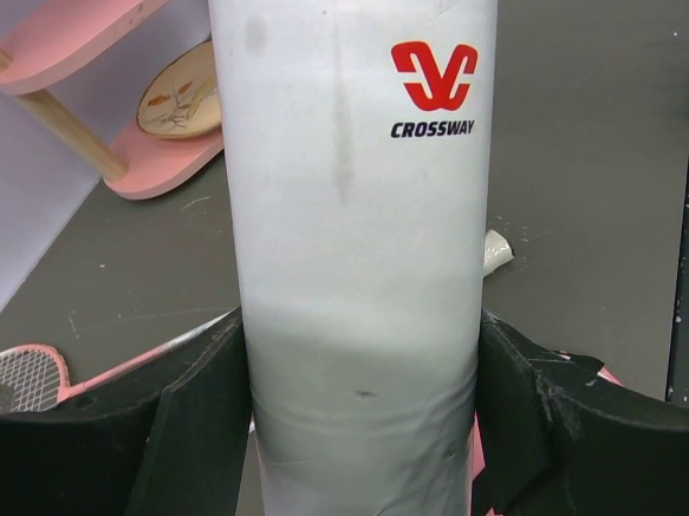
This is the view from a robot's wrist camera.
(1) What is the depth value of pixel (319, 413) (m)? Format: JSON
Solution: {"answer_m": 0.100}
(2) What is the depth value of the plate at (184, 86) (m)? Format: JSON
Solution: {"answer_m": 0.651}
(3) What is the depth value of the tube at (356, 210) (m)? Format: JSON
Solution: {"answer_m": 0.087}
(4) What is the depth value of pixel (366, 420) (m)? Format: JSON
Solution: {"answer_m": 0.099}
(5) What is the depth value of pixel (56, 185) (m)? Format: JSON
Solution: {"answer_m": 0.660}
(6) What is the depth value of pixel (426, 65) (m)? Format: JSON
Solution: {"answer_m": 0.082}
(7) Where along the depth axis is pixel (663, 296), counting from the camera (m)? Format: JSON
Solution: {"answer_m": 0.331}
(8) depth of pixel (330, 86)
In m, please. Format: JSON
Solution: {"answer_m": 0.081}
